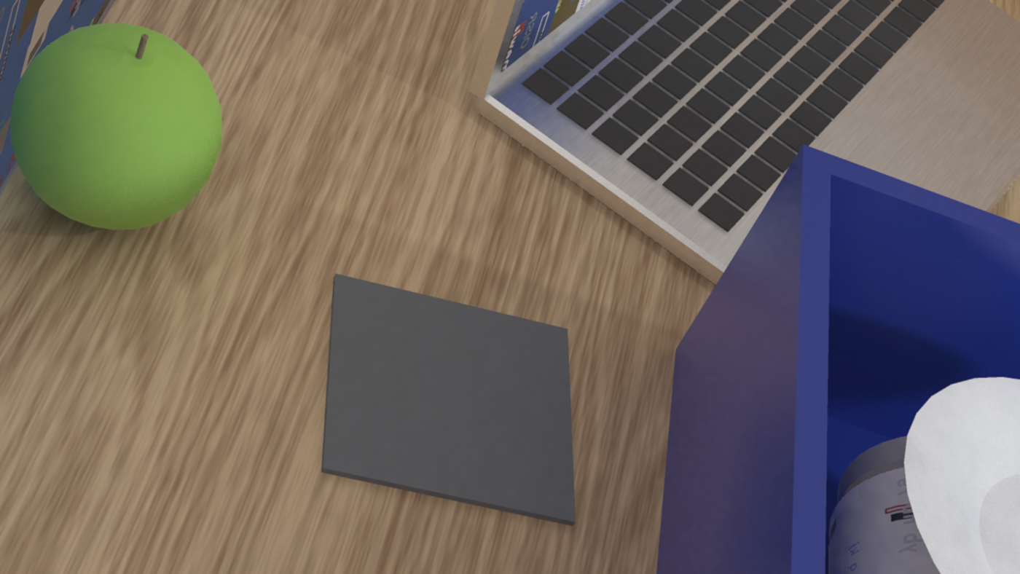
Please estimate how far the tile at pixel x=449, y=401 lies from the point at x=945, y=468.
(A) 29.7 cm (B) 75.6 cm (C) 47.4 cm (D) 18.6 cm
D
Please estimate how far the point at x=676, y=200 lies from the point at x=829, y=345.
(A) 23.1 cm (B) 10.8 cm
B
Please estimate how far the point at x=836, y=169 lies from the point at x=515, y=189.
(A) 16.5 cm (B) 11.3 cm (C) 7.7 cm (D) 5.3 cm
A
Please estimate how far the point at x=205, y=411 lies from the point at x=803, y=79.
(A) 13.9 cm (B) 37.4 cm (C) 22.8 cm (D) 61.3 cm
B
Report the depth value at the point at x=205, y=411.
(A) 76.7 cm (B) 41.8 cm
A
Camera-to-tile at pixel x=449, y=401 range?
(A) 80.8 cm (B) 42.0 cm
A
